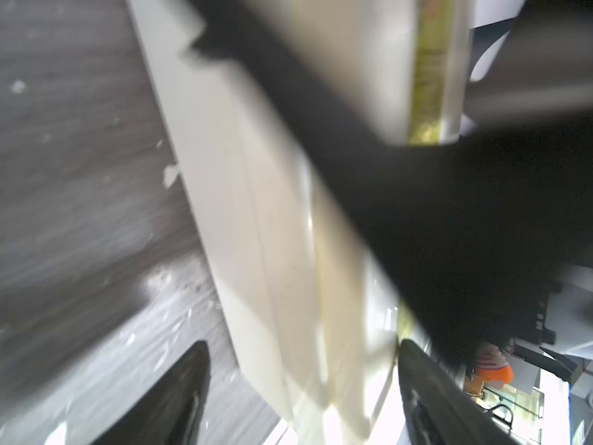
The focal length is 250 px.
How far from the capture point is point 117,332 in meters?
0.103

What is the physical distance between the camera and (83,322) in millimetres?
94

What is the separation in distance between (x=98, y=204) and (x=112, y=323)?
45 millimetres

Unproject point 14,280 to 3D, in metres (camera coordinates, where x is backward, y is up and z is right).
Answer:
(-0.079, -0.017, -0.090)

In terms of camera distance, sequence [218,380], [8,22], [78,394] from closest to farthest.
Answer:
[8,22] < [78,394] < [218,380]

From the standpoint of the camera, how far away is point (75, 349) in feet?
0.309

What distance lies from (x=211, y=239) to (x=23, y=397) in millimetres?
78

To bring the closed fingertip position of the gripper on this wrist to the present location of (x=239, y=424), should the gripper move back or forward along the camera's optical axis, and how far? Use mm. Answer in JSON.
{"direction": "forward", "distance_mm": 69}

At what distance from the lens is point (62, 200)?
84 mm

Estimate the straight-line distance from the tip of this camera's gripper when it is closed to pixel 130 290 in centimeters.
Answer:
7.3

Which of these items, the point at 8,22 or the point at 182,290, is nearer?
the point at 8,22

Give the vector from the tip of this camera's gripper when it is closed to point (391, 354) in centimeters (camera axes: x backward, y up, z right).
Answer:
(-0.1, 0.0, 3.6)

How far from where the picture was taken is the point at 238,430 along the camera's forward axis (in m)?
0.166

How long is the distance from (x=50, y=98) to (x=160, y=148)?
34mm

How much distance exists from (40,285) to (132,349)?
0.043 metres

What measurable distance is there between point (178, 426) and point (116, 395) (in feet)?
0.166

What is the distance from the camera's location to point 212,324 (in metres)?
0.138

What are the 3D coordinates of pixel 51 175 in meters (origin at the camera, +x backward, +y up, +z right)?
(-0.081, 0.015, -0.081)

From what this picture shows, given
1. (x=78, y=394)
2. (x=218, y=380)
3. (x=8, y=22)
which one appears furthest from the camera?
(x=218, y=380)

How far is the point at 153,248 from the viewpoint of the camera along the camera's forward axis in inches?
4.26

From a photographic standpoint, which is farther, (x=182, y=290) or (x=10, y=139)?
(x=182, y=290)

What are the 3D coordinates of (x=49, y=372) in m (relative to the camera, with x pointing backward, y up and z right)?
(-0.090, -0.050, -0.088)

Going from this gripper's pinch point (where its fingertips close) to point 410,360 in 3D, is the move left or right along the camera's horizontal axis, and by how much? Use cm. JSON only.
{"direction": "right", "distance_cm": 3.8}

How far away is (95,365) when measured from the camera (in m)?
0.100

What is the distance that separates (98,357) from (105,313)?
0.056 ft

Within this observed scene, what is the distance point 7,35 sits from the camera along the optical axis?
0.069 metres

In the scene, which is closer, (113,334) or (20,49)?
(20,49)
